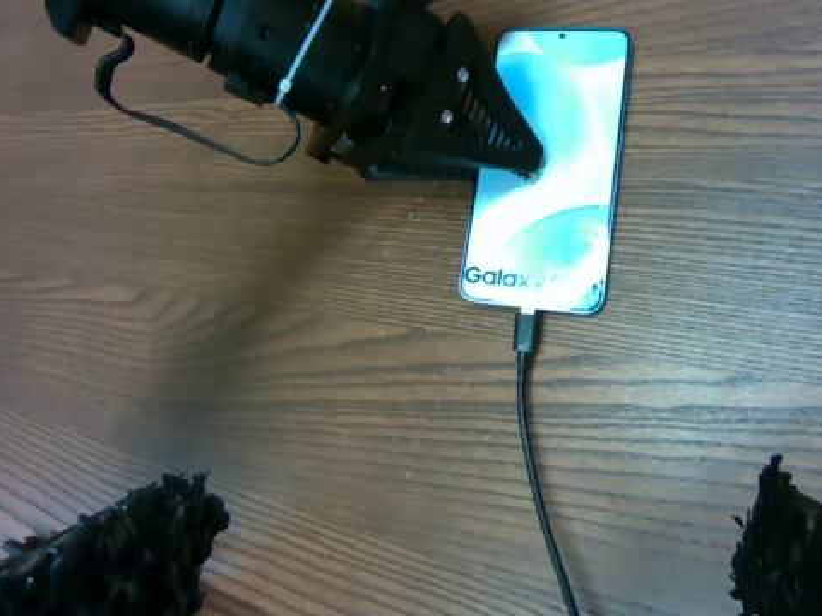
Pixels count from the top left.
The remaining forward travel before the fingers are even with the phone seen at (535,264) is 20.6cm.
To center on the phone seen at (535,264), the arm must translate right.
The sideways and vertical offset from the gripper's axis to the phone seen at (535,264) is 2.6cm to the right and 3.2cm down.
